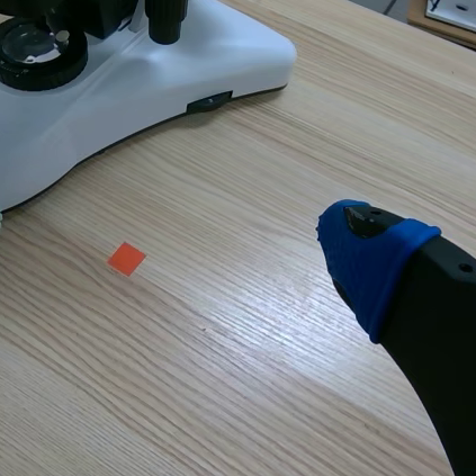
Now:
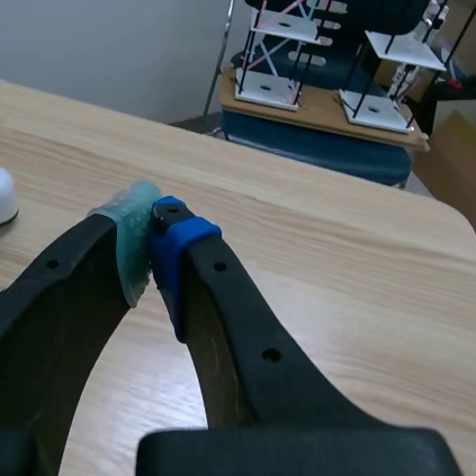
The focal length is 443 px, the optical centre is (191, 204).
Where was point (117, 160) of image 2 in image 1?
[365, 51]
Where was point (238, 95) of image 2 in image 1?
[429, 12]
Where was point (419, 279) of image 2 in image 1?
out of view
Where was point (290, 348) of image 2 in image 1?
on the gripper
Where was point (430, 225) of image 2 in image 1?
out of view
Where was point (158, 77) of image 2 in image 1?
out of view
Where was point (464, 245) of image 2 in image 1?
out of view
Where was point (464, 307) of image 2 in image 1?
out of view
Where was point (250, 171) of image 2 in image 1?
out of view
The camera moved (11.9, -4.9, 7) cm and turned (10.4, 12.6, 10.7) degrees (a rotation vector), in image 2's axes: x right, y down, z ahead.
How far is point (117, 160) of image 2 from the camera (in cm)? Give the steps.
Match in image 1: (365, 51)
Lens distortion: small
With the camera's turn undone = (365, 51) rotated by (-10.4, -12.6, -10.7) degrees = (234, 124)
Parallax in x = 234 - 117 = 117 px
Pixels from centre = 234 - 191 = 43 px
Depth = (focal length * move right - pixels from centre * move ahead) / parallax = (443 * 11.9 - 43 * 7) / 117 = (5271.7 - 301) / 117 = 4970.7 / 117 = 42.5 cm
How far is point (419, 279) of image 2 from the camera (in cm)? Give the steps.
Match in image 1: out of view, so can't triangulate
Depth ~ 37.5 cm
